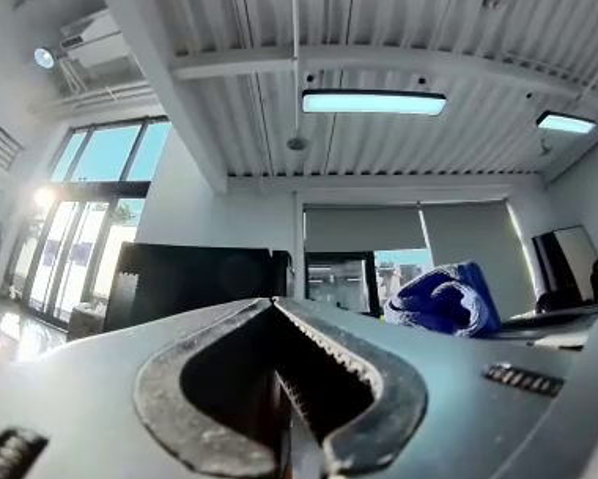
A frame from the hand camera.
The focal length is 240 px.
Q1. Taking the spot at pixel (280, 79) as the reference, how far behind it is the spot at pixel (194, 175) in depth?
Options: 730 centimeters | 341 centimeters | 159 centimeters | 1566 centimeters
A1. 159 centimeters

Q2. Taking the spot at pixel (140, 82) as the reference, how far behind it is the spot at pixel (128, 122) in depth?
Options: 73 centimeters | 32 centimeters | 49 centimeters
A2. 73 centimeters

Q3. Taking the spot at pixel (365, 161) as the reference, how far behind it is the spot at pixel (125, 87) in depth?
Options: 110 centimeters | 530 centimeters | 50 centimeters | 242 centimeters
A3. 50 centimeters

